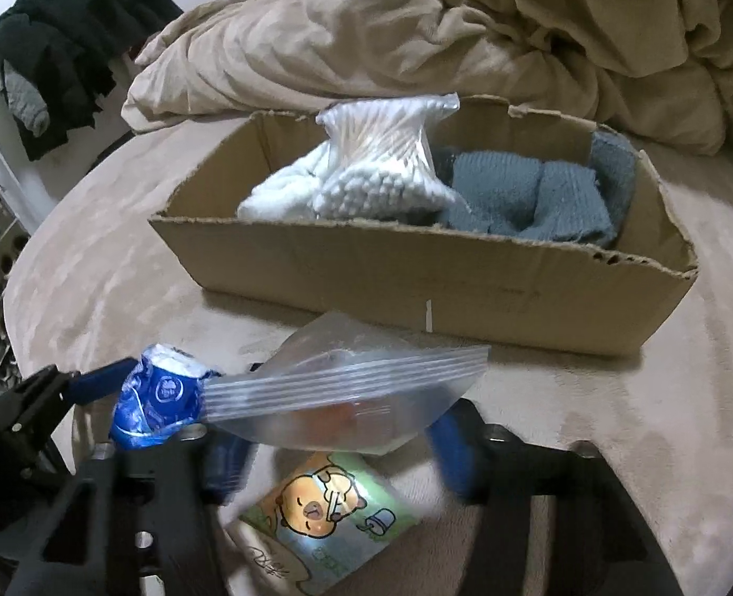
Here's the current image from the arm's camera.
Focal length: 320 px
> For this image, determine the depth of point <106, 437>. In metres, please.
roughly 0.142 metres
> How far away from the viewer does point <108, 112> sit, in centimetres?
roughly 111.9 centimetres
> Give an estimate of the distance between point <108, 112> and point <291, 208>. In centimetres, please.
roughly 190.4 centimetres
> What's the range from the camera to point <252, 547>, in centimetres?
roughly 9.0 centimetres
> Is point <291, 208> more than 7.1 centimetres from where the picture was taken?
yep
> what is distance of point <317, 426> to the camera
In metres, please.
roughly 0.080 metres
